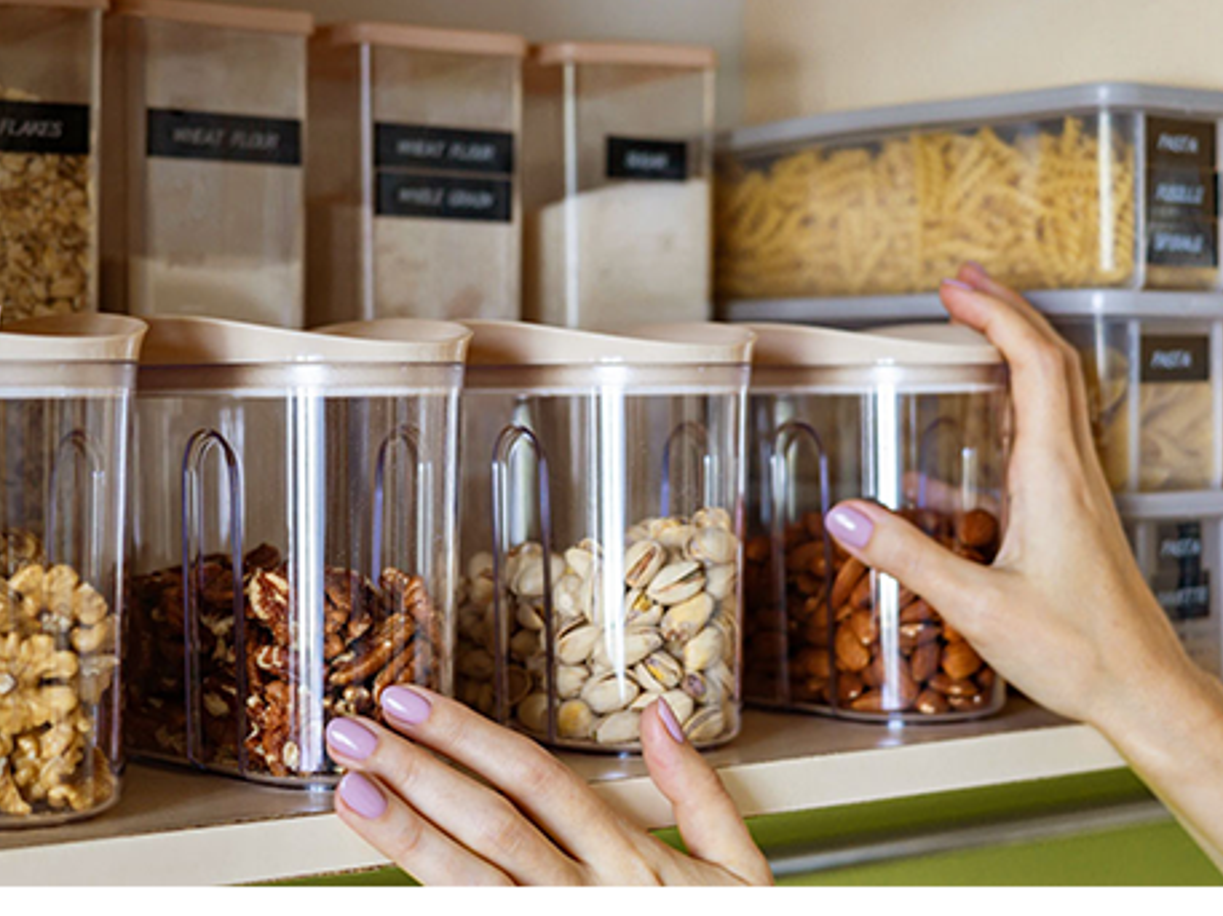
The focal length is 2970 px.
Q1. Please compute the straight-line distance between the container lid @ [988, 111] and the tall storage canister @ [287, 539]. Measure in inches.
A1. I'd say 17.8in.

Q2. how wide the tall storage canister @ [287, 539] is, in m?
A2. 0.115m or so.

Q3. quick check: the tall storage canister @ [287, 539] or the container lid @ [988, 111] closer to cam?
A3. The closer one is the tall storage canister.

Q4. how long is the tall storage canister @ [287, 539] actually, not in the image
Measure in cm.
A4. It's 16.5cm long.

